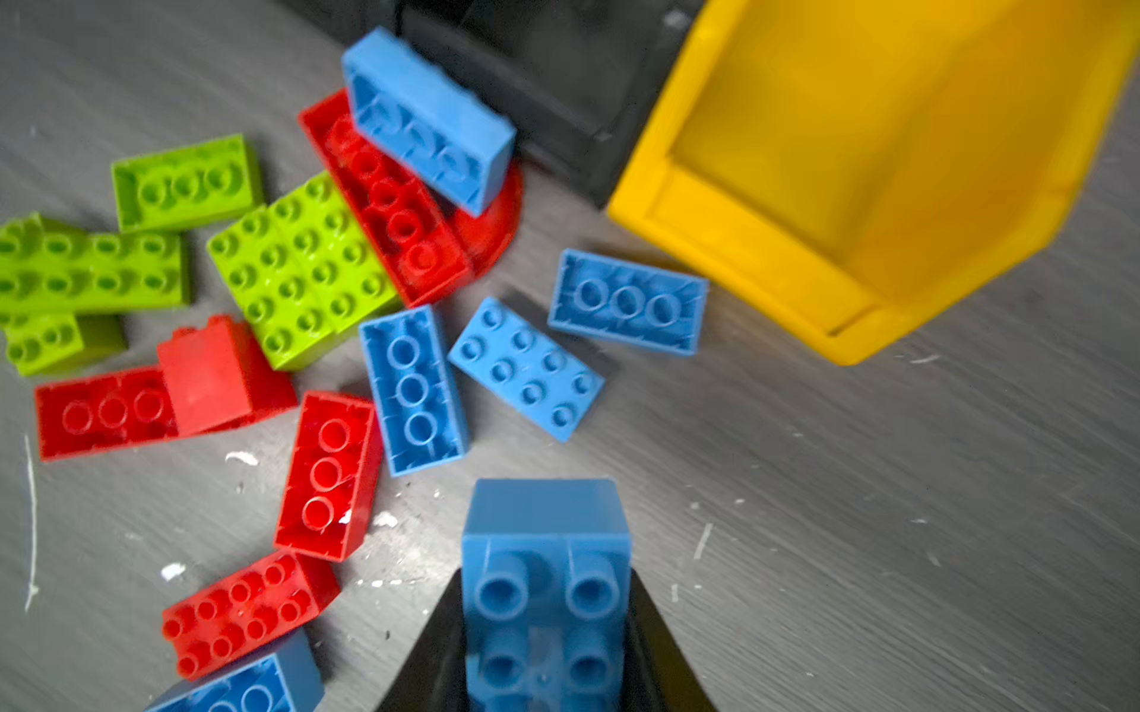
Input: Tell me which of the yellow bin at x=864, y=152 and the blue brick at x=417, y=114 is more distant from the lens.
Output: The yellow bin
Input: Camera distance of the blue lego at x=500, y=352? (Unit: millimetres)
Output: 177 mm
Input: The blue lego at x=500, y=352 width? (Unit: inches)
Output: 1.3 in
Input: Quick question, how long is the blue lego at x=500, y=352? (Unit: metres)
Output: 0.063 m
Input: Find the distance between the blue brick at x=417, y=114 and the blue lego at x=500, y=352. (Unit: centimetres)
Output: 9.2 cm
